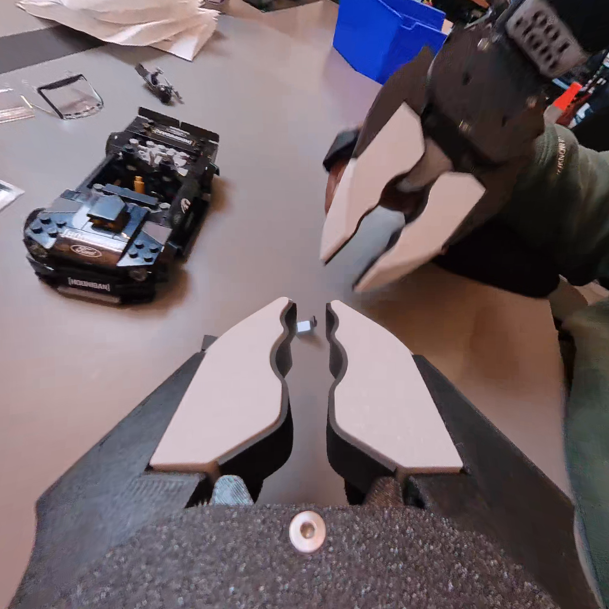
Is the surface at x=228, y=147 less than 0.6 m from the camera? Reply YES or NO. YES
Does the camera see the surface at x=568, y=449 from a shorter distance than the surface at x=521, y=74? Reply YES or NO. NO
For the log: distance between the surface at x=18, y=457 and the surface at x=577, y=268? 0.463 m
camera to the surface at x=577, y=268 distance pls 0.310 m
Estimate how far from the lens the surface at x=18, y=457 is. 0.131 m
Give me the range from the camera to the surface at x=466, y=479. 0.058 m
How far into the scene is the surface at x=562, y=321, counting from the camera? 0.309 m
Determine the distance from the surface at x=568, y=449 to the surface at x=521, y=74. 0.252 m
